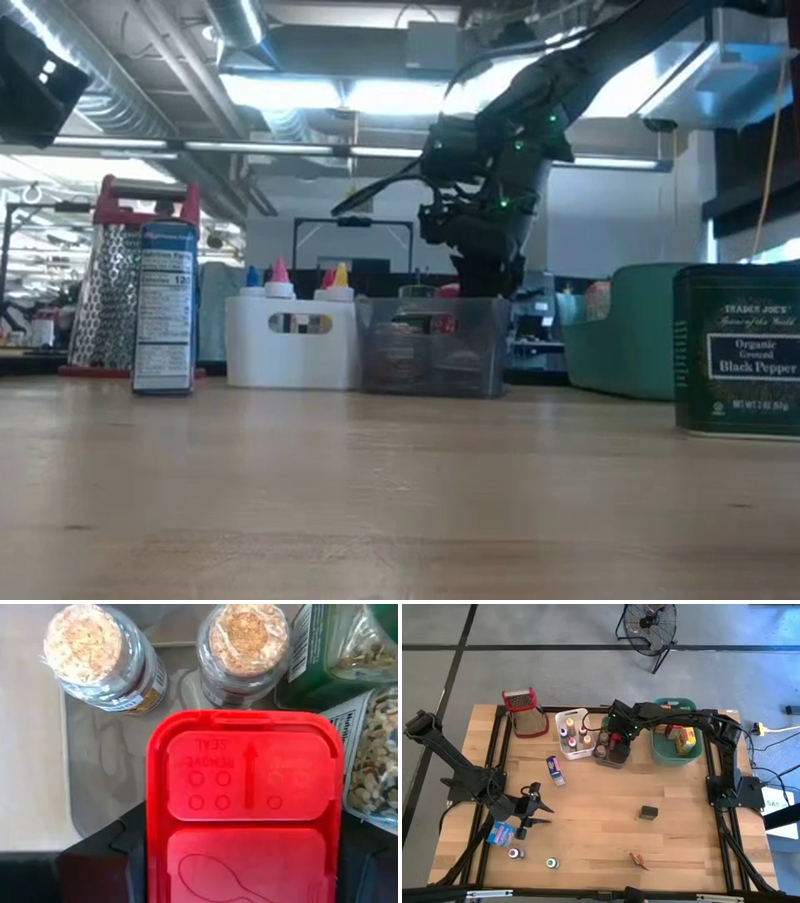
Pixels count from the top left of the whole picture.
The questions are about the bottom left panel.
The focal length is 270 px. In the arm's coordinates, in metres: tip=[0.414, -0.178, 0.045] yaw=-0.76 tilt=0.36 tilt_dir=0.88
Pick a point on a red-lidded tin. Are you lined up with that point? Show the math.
Red-lidded tin: at (244, 795)
Spot straight below the gripper: (234, 797)
Offset right in the picture ≈ 0.000 m
Offset up in the picture ≈ 0.009 m
Picture right, in the arm's axes = (cos(yaw), sin(yaw)) = (cos(-0.76), sin(-0.76)) = (0.725, -0.689)
Picture up, in the arm's axes = (-sin(yaw), cos(yaw)) = (0.689, 0.725)
Move = offset right × picture right + offset up × picture up = 0.000 × (0.725, -0.689) + 0.009 × (0.689, 0.725) = (0.006, 0.007) m
Goal = tip + move = (0.414, -0.178) + (0.006, 0.007) = (0.420, -0.171) m
Length of the move = √(0.006² + 0.007²) = 0.009 m
Lined up (within 0.02 m)? 0.009 < 0.02, so yes
